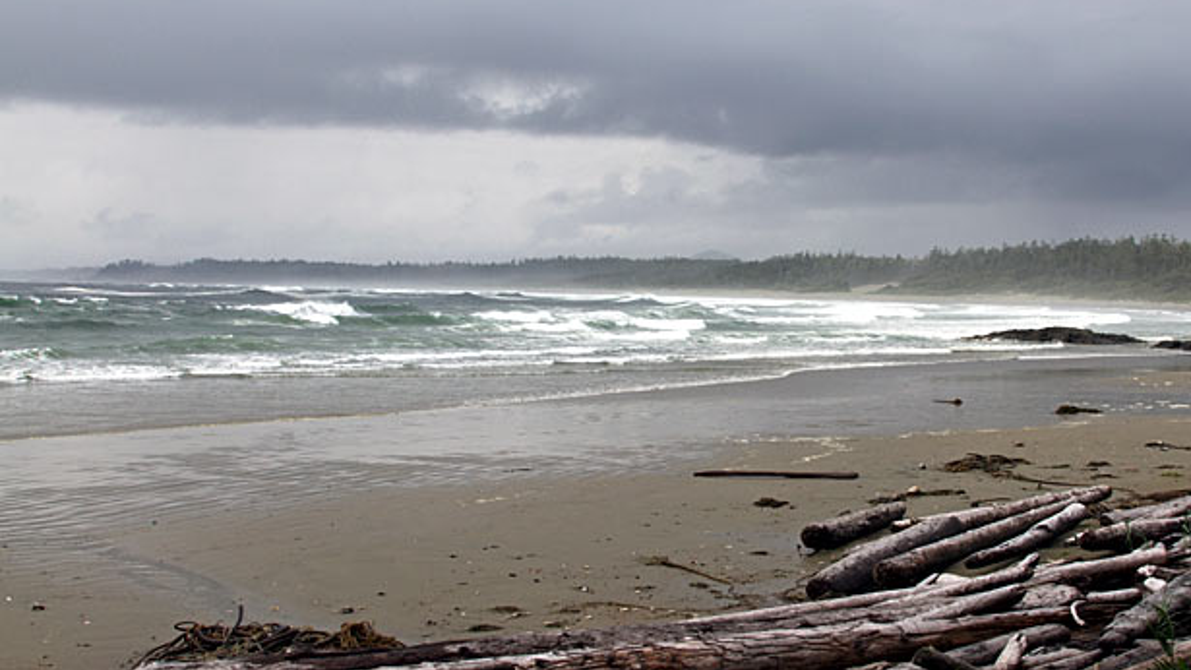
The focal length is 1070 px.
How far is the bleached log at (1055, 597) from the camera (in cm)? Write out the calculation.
Endpoints: (1022, 596), (1082, 594)
Real size ~ 29.9 cm
Apparent size = sqrt((1082 - 1022)**2 + (596 - 594)**2) = 60 px
Distance from the camera = focal length * real size / apparent size = 1070 * 29.9 / 60 = 533.2 cm
